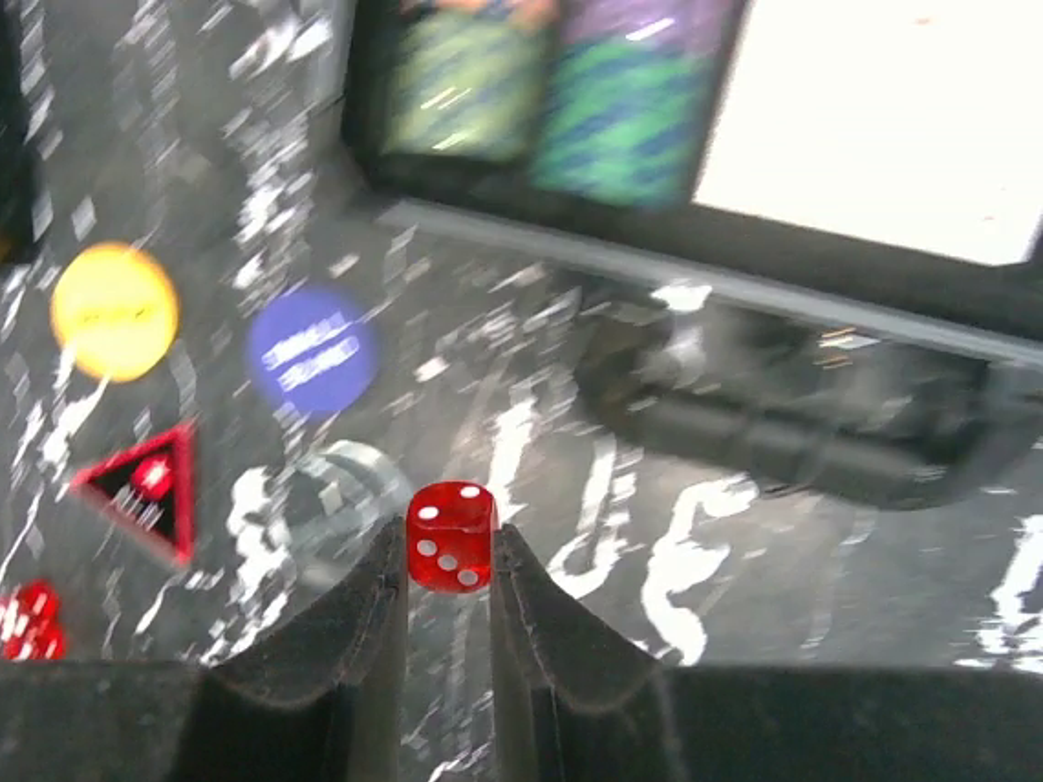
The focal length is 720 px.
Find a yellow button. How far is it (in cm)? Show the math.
Location: (114, 303)
Endpoints: (69, 266), (160, 357)
Size in the image = sqrt((160 - 69)**2 + (357 - 266)**2) = 129 px
Physical size ~ 4.9 cm
Distance from the camera = focal length * physical size / size in the image = 720 * 4.9 / 129 = 27.3 cm
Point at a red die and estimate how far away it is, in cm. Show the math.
Location: (451, 526)
Endpoints: (451, 482), (451, 590)
Size in the image = 590 - 482 = 108 px
Physical size ~ 2.2 cm
Distance from the camera = focal length * physical size / size in the image = 720 * 2.2 / 108 = 14.7 cm
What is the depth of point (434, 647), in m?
0.301
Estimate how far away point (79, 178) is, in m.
0.265
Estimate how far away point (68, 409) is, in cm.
29.4
